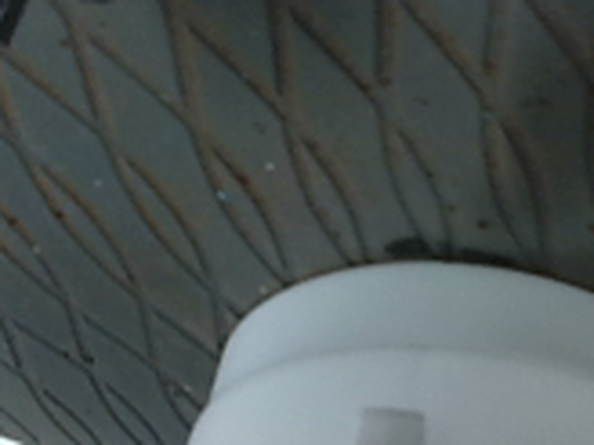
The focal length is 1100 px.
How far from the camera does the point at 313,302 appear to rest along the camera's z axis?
126 millimetres

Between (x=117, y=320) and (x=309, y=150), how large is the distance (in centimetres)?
4.4

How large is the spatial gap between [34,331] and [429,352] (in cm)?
5.8

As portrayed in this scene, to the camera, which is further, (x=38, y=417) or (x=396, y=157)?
(x=38, y=417)

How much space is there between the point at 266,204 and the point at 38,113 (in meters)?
0.025

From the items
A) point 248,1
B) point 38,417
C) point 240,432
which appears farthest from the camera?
point 38,417

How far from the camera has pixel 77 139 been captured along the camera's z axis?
117 millimetres

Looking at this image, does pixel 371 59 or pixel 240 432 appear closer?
pixel 371 59

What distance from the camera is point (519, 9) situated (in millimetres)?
92

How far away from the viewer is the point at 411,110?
10.4 cm

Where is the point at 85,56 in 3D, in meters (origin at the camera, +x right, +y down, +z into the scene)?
(-0.020, -0.016, 0.106)

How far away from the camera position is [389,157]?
0.360ft

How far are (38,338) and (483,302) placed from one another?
0.207ft

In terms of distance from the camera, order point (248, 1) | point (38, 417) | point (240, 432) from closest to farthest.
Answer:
1. point (248, 1)
2. point (240, 432)
3. point (38, 417)

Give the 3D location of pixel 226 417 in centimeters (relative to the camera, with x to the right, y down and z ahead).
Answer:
(-0.8, 2.2, 12.4)

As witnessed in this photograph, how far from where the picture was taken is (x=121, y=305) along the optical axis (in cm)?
14.0

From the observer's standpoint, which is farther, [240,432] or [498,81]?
[240,432]

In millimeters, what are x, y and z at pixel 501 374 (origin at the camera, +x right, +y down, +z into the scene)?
(21, 16, 113)

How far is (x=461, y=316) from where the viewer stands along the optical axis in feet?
0.383

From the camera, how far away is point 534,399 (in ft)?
0.365

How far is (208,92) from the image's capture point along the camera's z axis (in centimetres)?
10.7
